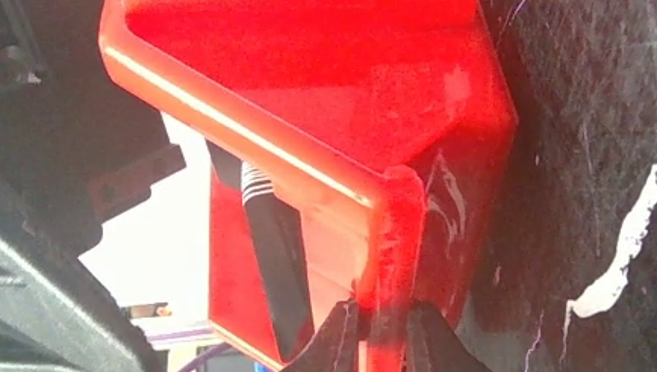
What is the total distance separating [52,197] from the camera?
0.190 m

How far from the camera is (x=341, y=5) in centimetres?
13.9

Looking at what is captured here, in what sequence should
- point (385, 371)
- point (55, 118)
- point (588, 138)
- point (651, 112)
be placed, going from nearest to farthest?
point (651, 112), point (588, 138), point (385, 371), point (55, 118)

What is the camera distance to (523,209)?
0.481 ft

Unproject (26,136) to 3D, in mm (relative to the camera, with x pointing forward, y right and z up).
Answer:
(183, -79, 13)

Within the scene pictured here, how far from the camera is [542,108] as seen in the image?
13.2cm

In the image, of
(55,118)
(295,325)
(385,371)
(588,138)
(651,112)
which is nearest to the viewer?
(651,112)

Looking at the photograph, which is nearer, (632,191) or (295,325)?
(632,191)

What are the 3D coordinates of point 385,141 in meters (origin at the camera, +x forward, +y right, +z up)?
(0.123, 0.011, 0.008)

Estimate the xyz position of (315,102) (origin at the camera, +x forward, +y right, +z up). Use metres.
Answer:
(0.129, -0.002, 0.016)

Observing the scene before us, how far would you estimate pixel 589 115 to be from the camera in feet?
0.362

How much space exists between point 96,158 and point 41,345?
0.219 feet

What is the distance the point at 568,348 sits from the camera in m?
0.126

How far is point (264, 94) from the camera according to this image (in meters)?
0.129

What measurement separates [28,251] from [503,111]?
0.096m

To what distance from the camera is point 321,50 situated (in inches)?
5.43

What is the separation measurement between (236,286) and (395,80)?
0.387 ft

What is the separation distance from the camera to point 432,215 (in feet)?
0.455

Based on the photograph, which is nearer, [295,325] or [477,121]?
[477,121]

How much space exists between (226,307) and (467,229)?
0.109 meters

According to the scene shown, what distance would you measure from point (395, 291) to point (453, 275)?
0.106 feet

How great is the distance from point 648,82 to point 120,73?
95mm

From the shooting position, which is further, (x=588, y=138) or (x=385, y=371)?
(x=385, y=371)
